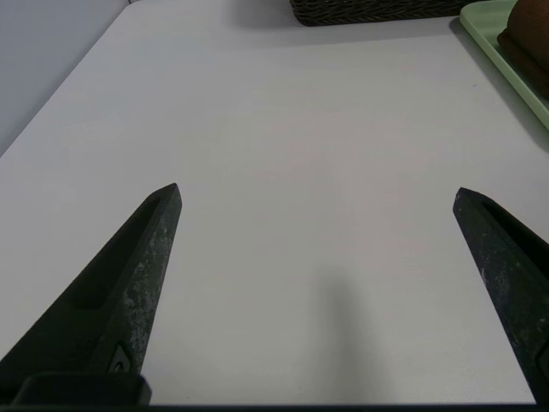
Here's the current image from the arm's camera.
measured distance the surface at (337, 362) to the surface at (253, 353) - 0.04 meters
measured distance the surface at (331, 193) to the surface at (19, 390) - 0.20 meters
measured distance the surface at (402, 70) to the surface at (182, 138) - 0.21 meters
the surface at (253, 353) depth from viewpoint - 0.17 meters
